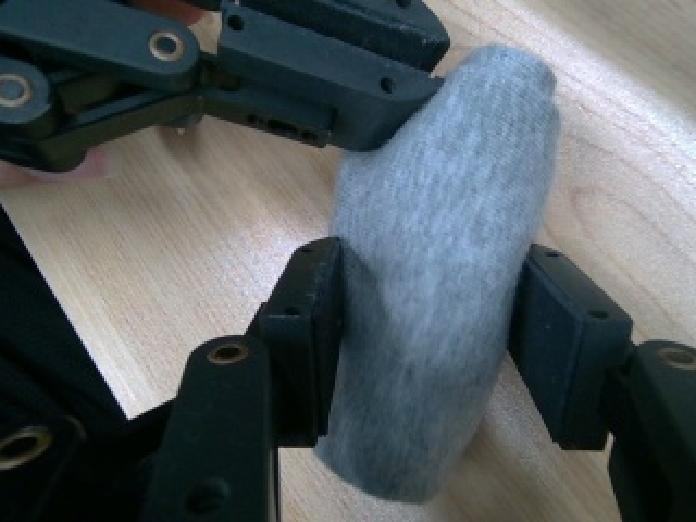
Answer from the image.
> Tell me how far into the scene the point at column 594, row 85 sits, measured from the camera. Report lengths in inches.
4.2 inches
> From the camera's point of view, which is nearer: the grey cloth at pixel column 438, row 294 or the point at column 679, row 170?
the grey cloth at pixel column 438, row 294
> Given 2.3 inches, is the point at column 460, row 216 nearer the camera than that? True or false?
false
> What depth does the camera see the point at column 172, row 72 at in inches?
3.0 inches
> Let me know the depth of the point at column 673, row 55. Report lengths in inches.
4.0 inches
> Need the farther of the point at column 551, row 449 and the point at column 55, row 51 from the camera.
the point at column 551, row 449
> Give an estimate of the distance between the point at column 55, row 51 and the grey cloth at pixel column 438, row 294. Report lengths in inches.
2.7 inches
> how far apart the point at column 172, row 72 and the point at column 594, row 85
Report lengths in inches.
3.6 inches
